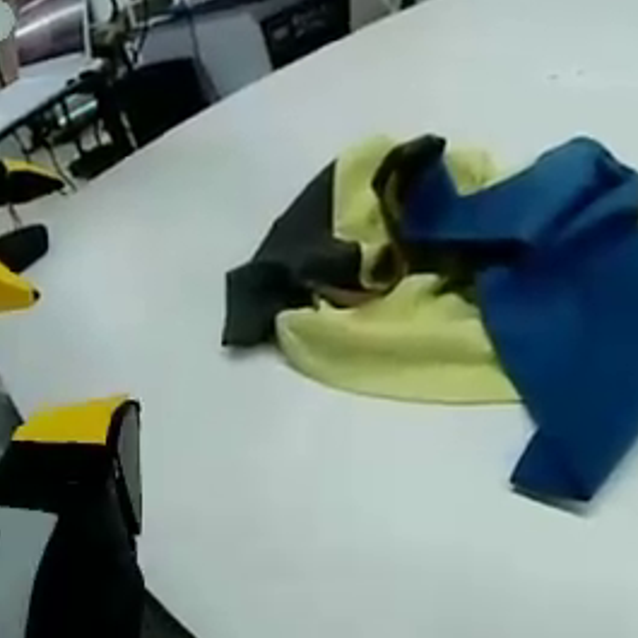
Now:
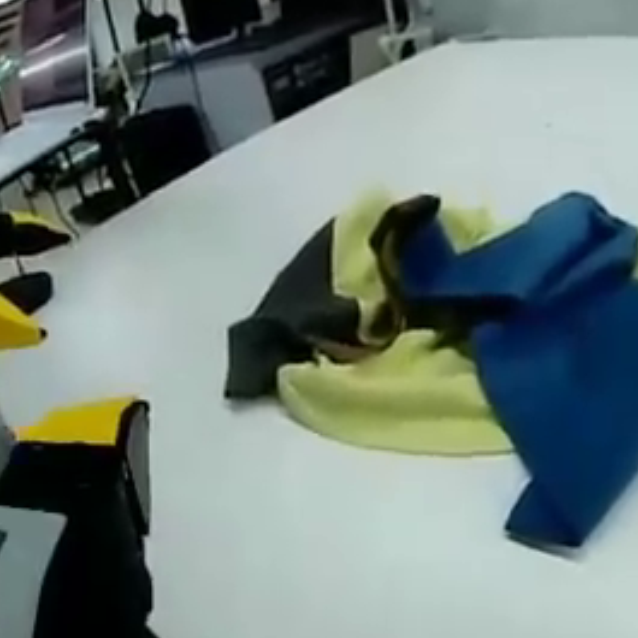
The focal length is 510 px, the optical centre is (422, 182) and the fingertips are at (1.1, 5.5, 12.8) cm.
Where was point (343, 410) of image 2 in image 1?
[343, 356]
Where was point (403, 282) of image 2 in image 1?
[405, 225]
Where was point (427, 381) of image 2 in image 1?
[430, 326]
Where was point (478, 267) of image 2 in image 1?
[483, 210]
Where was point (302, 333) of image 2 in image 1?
[301, 277]
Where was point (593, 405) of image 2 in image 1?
[601, 355]
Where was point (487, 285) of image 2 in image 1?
[492, 229]
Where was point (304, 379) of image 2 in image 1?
[304, 324]
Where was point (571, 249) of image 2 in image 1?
[579, 194]
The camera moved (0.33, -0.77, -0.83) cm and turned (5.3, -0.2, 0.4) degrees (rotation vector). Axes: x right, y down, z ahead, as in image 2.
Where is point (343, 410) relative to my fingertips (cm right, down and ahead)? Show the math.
Same point in image 1: (343, 356)
Lens distortion: too large to triangulate
Estimated depth ≈ 25.2 cm
Right of the camera ≈ -4.3 cm
Down from the camera ≈ 12.3 cm
From the fingertips = (right, down, depth) − fingertips = (-4.3, 12.3, 25.2) − (1.1, 5.5, 12.8) = (-5.4, 6.8, 12.4) cm
Is that point where the fingertips would close? no
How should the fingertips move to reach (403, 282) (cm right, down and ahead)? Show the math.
Same point in image 1: (405, 225)
Lens distortion: small
Without the rotation = (405, 225) rotated by (-5.3, 0.2, -0.4) degrees = (407, 273)
Parallax in y = 273 − 282 = -9 px, too small to triangulate
Estimated depth ≈ 30.3 cm
Right of the camera ≈ -1.2 cm
Down from the camera ≈ 6.1 cm
From the fingertips = (right, down, depth) − fingertips = (-1.2, 6.1, 30.3) − (1.1, 5.5, 12.8) = (-2.3, 0.6, 17.5) cm
Is that point where the fingertips would close? no
